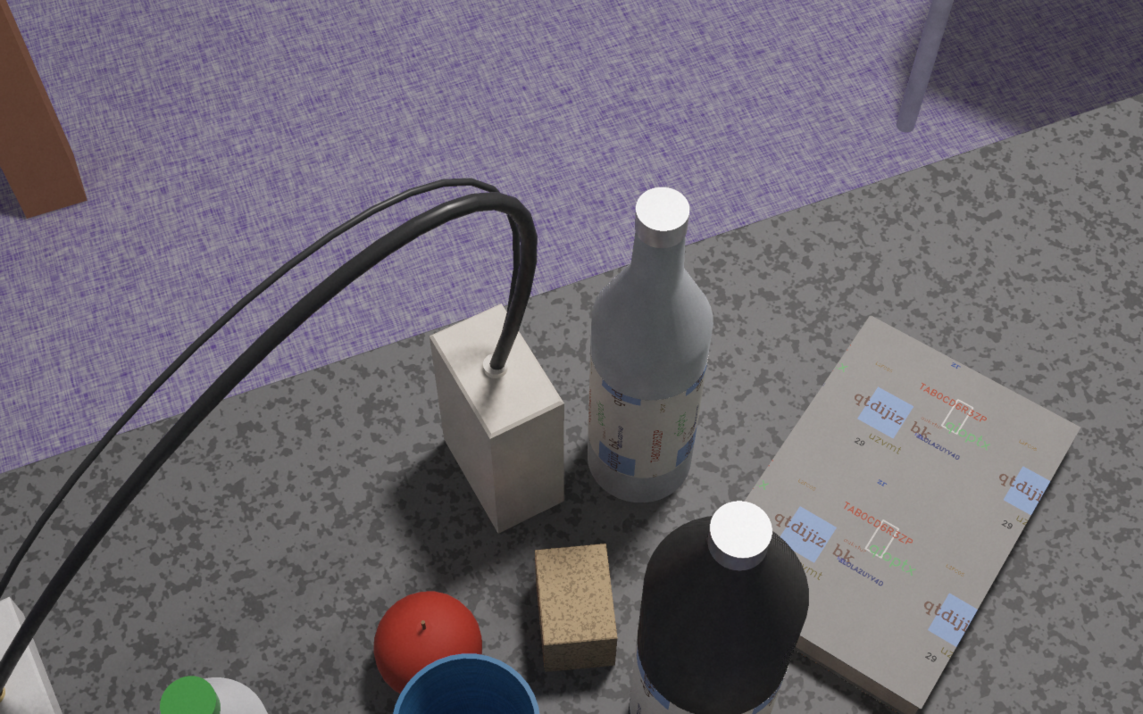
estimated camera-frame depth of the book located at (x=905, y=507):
1061 mm
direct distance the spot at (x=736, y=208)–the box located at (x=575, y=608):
1309 mm
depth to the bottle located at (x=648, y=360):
929 mm
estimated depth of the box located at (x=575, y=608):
996 mm
